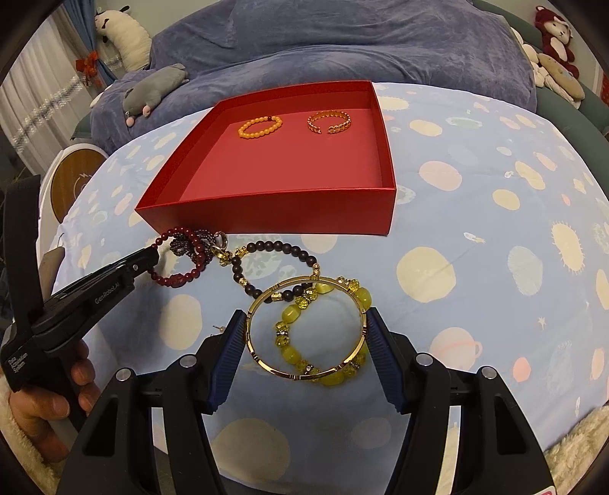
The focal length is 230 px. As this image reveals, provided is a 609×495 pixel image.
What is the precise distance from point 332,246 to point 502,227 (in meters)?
0.16

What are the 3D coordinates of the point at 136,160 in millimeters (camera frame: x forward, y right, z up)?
(387, -372, 210)

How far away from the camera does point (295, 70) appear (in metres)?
0.67

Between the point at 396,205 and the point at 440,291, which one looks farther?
the point at 396,205

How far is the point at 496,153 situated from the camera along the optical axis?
21.0cm

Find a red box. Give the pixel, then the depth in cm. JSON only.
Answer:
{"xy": [266, 213], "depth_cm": 18.0}

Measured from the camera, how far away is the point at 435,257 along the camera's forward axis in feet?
0.53

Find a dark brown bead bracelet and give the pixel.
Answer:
(274, 247)

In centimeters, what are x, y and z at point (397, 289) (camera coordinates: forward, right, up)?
(15.5, 6.4, -2.3)

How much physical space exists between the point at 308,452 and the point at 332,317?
0.309 feet

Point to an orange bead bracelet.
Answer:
[260,126]

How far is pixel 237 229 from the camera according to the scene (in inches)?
7.98

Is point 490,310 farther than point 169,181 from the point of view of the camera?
No

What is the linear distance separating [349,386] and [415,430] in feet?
0.30

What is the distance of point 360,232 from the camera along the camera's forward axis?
181 millimetres

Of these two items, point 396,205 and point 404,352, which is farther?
point 396,205

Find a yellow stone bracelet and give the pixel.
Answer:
(305, 346)

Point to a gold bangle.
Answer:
(305, 328)

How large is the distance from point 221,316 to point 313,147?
8.23 inches

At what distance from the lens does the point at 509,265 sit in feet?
0.46

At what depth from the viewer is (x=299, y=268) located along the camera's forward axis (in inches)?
7.07

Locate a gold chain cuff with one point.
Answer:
(330, 122)

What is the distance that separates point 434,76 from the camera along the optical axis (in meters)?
0.57
